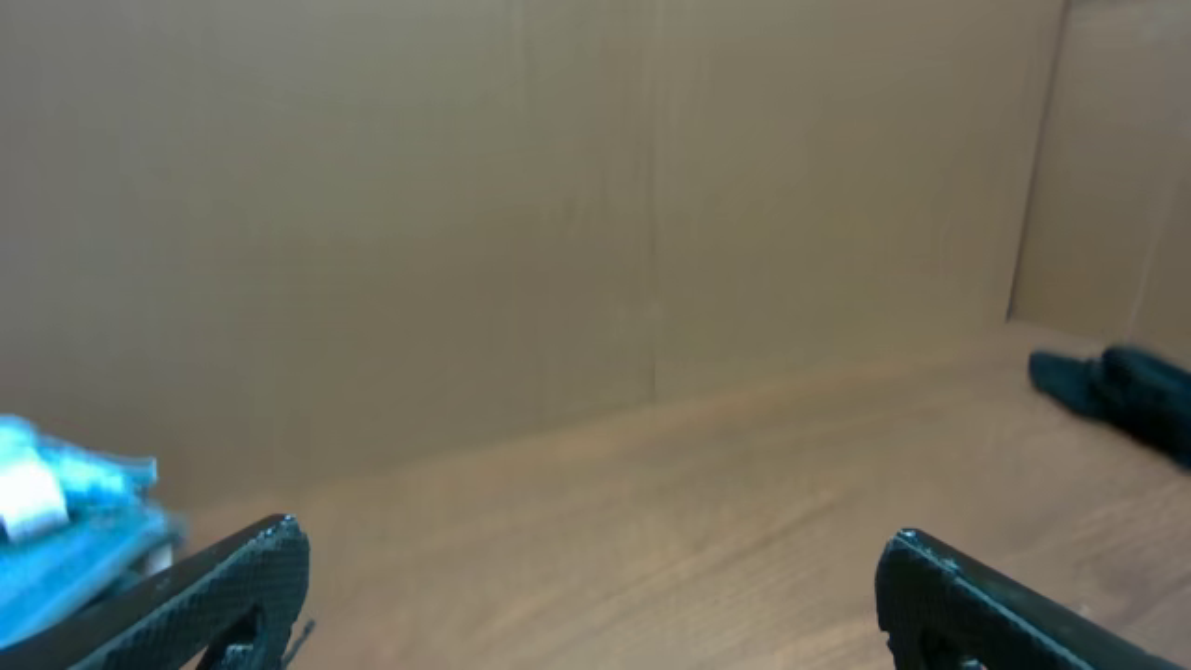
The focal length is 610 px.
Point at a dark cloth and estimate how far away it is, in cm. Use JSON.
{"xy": [1126, 389], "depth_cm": 63.7}
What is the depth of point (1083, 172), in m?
0.87
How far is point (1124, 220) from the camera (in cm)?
83.8
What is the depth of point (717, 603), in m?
0.43
